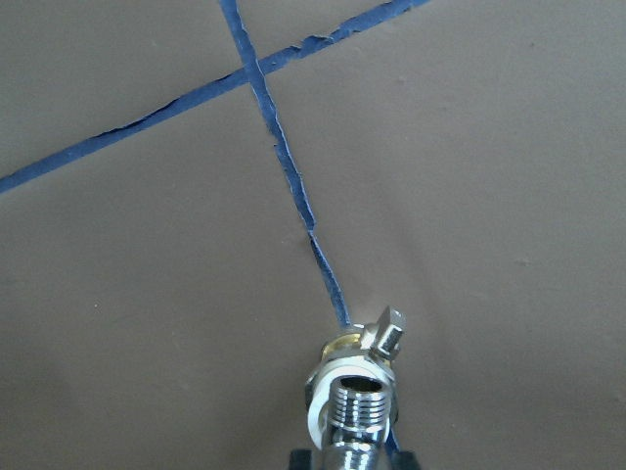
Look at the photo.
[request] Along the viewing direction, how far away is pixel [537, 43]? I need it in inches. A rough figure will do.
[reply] About 10 inches.
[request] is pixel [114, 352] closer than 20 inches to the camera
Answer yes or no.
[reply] Yes.
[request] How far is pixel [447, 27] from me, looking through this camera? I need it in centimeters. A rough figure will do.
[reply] Close to 26 centimeters.
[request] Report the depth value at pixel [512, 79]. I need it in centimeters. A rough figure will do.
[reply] Its depth is about 26 centimeters.
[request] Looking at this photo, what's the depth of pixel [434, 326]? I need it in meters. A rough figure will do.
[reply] It's 0.27 meters away.
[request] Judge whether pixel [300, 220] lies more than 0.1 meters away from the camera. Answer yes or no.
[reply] Yes.
